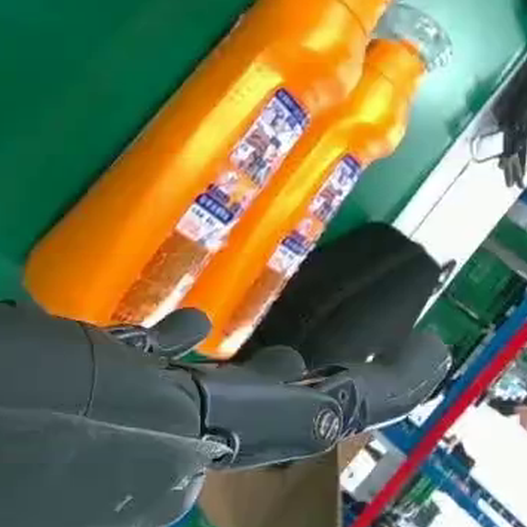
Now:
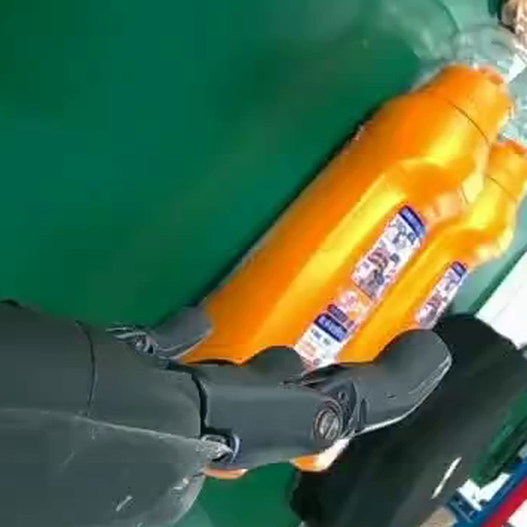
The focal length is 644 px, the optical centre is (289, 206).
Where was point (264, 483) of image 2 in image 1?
hidden
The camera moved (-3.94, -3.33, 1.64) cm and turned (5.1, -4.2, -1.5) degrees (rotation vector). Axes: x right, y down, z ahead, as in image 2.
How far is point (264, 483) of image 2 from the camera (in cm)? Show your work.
In image 1: hidden, so can't triangulate
Depth by eye ≈ 60.2 cm
